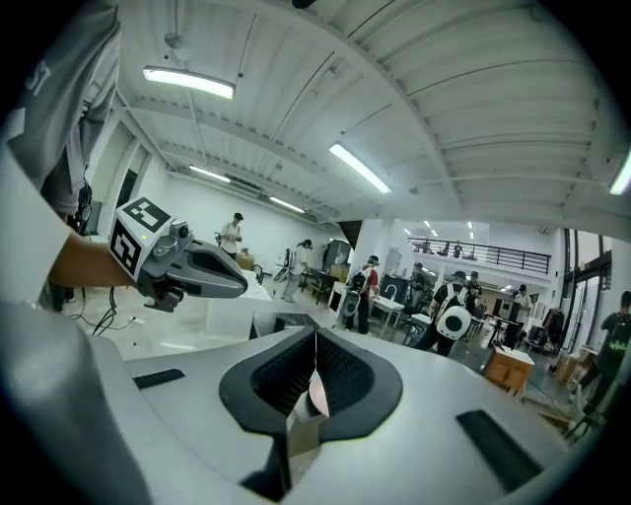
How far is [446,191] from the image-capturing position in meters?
1.852

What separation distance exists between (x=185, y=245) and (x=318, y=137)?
227.1 cm

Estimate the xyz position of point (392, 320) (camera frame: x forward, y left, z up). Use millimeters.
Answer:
(2737, -1581, -1361)

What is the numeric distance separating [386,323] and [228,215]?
520.8 cm

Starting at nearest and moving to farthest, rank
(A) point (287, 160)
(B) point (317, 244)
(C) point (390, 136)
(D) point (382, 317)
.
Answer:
(C) point (390, 136) → (A) point (287, 160) → (D) point (382, 317) → (B) point (317, 244)

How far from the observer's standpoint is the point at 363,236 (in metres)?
3.944

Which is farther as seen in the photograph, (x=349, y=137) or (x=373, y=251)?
(x=373, y=251)

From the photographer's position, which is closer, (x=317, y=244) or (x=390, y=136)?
(x=390, y=136)

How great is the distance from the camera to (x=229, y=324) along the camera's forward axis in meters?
1.558

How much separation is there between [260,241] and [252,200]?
1.405 m

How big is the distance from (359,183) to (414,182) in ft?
3.489

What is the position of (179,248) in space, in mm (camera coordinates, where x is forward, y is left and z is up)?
(167, 194, 9)

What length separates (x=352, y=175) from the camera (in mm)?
2504

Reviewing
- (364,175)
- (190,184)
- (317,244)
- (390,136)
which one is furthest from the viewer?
(317,244)

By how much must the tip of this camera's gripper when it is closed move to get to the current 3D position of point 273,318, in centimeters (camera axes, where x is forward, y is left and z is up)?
(88.2, 30.0, -40.1)

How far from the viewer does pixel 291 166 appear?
2.744 meters

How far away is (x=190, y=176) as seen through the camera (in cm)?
329.1

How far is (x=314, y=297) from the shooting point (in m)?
4.441

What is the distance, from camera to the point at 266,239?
511.2cm

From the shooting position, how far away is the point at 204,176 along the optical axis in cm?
347.4

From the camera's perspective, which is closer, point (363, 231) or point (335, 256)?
point (363, 231)

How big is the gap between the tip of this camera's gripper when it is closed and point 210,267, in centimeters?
18.3

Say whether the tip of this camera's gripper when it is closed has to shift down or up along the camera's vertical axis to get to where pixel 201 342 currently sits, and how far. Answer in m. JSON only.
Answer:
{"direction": "down", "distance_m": 0.920}

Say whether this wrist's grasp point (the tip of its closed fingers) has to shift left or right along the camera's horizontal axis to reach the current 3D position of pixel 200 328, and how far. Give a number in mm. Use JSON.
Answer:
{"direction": "left", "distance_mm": 1429}

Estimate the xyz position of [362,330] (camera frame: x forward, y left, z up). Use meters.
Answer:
(2.538, -0.855, -1.433)

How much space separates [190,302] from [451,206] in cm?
467.2

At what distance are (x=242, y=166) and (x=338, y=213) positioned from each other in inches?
122.37
